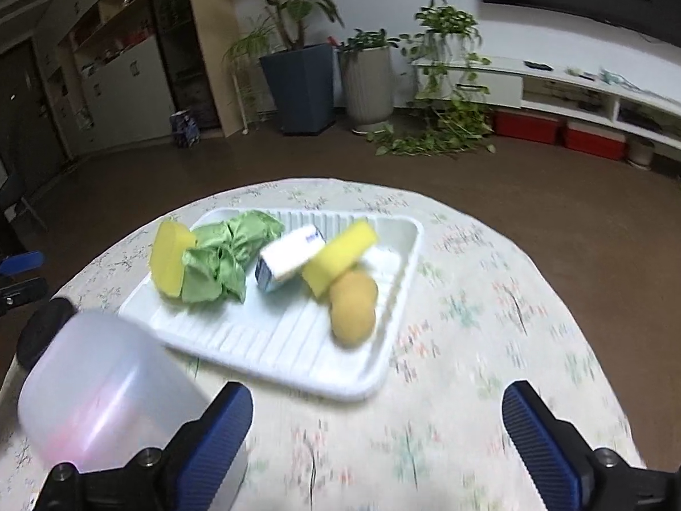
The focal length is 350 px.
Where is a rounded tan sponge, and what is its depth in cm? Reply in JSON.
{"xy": [354, 313], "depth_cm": 25.5}
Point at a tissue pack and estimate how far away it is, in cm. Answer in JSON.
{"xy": [290, 256], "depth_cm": 26.4}
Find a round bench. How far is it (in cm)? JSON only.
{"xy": [489, 327], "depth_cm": 26.9}
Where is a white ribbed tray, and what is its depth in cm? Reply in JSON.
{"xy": [375, 368], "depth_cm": 22.0}
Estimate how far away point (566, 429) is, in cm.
8.1
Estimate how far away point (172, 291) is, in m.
0.286
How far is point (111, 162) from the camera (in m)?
2.491
